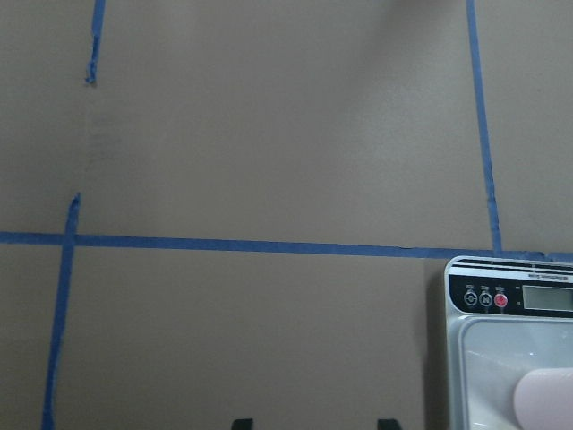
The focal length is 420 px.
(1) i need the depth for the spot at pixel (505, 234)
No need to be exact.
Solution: Roughly 16 in from the viewpoint.
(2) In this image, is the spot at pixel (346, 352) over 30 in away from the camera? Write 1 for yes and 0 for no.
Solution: 0
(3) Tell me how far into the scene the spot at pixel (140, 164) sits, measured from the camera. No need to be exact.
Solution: Close to 15 in.
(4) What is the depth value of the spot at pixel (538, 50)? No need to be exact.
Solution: Its depth is about 19 in.
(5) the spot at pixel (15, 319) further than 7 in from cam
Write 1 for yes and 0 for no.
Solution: 1
